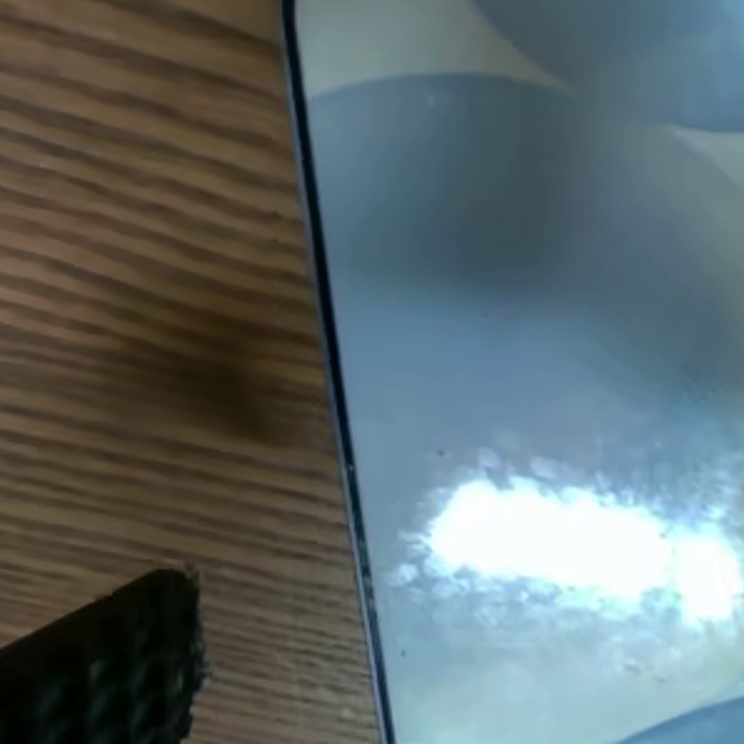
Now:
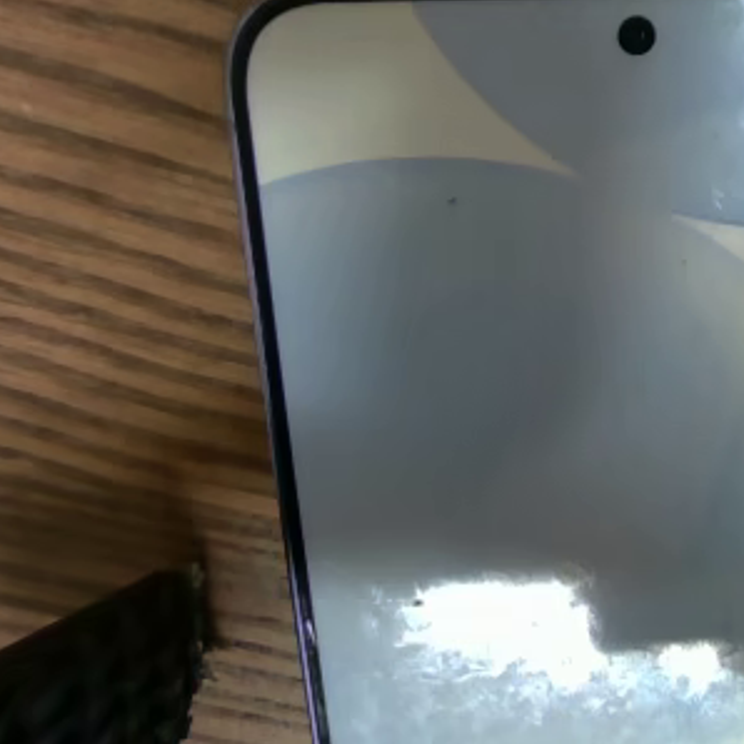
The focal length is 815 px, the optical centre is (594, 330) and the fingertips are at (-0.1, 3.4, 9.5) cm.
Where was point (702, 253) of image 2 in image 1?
[676, 156]
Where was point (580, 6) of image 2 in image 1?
out of view
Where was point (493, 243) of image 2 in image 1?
[502, 149]
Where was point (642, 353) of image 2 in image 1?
[626, 244]
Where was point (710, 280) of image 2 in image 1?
[683, 181]
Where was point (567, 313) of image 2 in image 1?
[563, 209]
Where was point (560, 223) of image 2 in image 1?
[557, 131]
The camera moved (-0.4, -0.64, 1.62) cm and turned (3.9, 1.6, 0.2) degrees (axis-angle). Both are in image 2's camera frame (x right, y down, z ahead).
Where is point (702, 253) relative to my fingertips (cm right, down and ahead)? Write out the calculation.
Match in image 1: (676, 156)
Lens distortion: small
Without the rotation = (676, 156) rotated by (-3.9, -1.6, -0.2) degrees = (652, 213)
Shift in x = 652 - 702 = -50 px
Pixels from centre = 652 - 594 = 58 px
Depth = (focal length * move right - pixels from centre * move ahead) / shift = (815 * (-0.4) - 58 * 1.62) / (-50) = (-326 - 93.96) / (-50) = -419.96 / (-50) = 8.4 cm
Right of the camera = (x - centre x) * depth / focal length = (702 - 594) * 8.4 / 815 = 1.1 cm
Down from the camera = (y - centre y) * depth / focal length = (253 - 330) * 8.4 / 815 = -0.8 cm
Offset = (right, down, depth) - fingertips = (1.1, -0.8, 8.4) - (-0.1, 3.4, 9.5) = (1.2, -4.2, -1.1) cm
Between the fingers? no
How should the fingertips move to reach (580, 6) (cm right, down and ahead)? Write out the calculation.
Match in image 1: out of view, so can't triangulate
Depth by eye ≈ 8.1 cm
Right of the camera = (x - centre x) * depth / focal length = (580 - 594) * 8.1 / 815 = -0.1 cm
Down from the camera = (y - centre y) * depth / focal length = (6 - 330) * 8.1 / 815 = -3.2 cm
Offset = (right, down, depth) - fingertips = (-0.1, -3.2, 8.1) - (-0.1, 3.4, 9.5) = (0.0, -6.6, -1.4) cm
Between the fingers? no
